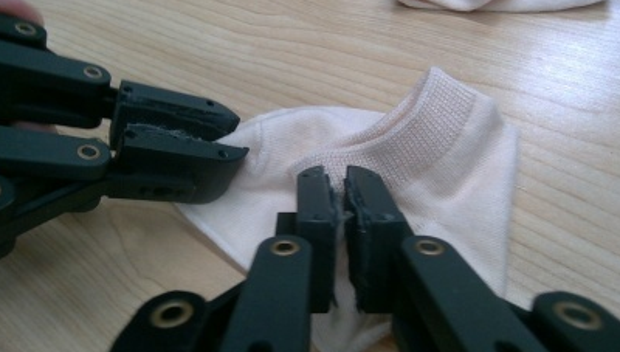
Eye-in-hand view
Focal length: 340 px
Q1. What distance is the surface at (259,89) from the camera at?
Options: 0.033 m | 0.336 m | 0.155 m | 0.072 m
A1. 0.155 m

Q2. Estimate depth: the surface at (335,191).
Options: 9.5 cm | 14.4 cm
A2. 9.5 cm

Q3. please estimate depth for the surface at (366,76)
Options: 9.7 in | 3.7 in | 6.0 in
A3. 6.0 in

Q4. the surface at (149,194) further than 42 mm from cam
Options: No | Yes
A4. Yes

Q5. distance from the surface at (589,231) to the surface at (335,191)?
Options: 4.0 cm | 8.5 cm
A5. 8.5 cm

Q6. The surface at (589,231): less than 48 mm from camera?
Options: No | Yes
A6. No

